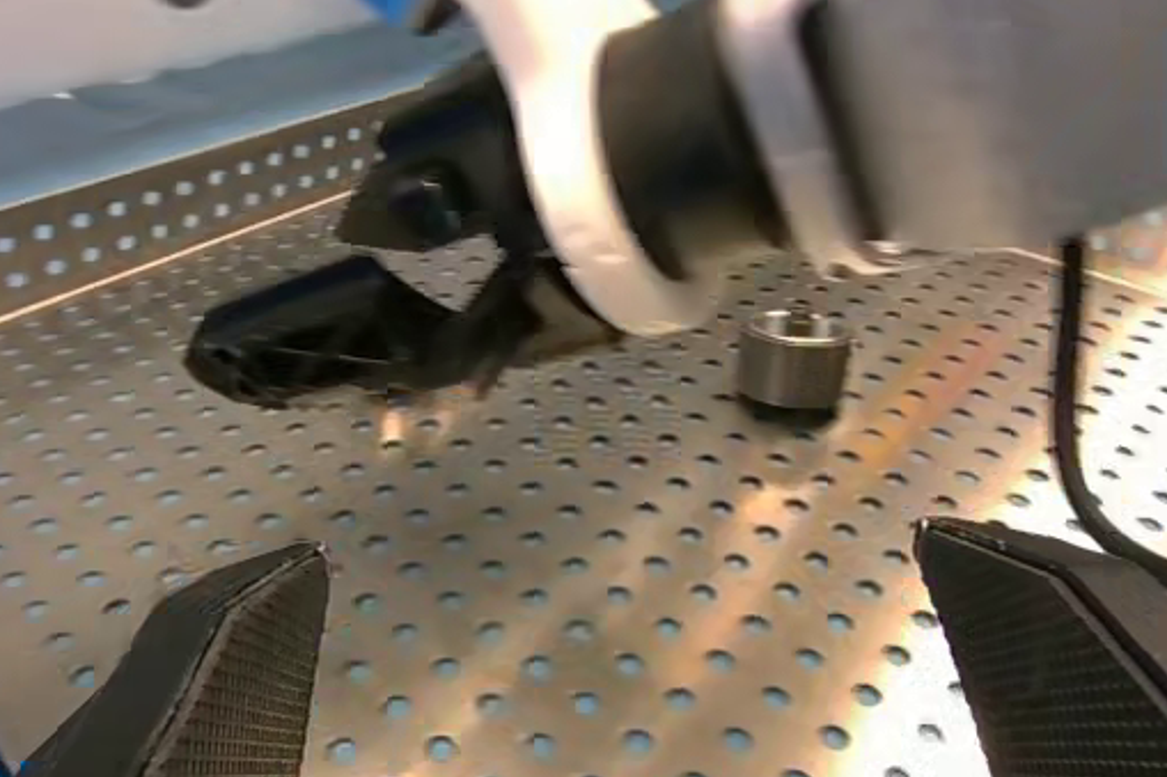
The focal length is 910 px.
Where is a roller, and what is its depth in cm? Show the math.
Location: (792, 360)
Edges: (738, 353), (848, 360)
Span in pixels = √((848 - 738)² + (360 - 353)²) = 110 px
Actual span ≈ 3.5 cm
Distance from the camera = focal length · actual span / span in pixels = 910 · 3.5 / 110 = 29.0 cm
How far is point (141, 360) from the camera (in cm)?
33.9
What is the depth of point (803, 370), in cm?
28.7
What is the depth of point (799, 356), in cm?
28.5
